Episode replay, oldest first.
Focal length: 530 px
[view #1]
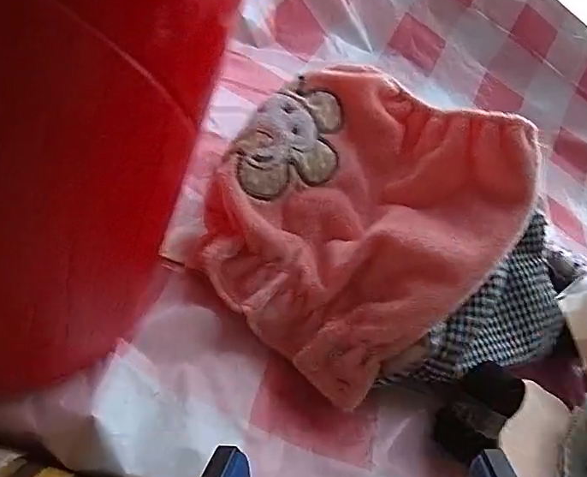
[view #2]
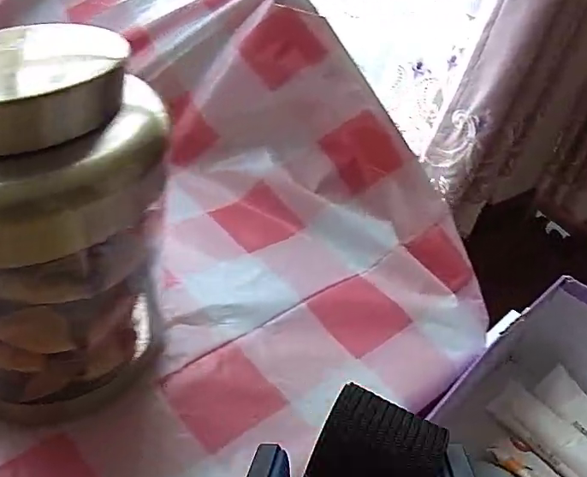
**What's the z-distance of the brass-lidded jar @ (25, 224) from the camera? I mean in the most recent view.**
17.5 centimeters

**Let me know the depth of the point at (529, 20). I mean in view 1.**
55.1 centimeters

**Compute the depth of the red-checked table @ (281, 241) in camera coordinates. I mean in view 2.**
38.9 centimeters

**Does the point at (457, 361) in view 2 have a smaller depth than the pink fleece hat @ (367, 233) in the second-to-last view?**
no

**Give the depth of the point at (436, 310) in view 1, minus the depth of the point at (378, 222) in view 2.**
-20.5 centimeters

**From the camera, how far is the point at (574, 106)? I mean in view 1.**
56.5 centimeters

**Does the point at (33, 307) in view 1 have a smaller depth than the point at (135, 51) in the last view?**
yes

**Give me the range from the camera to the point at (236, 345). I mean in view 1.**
22.0 centimeters

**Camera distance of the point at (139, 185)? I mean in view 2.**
20.8 centimeters

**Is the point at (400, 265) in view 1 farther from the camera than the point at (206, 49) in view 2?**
no

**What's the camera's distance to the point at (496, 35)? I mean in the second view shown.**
104.2 centimeters

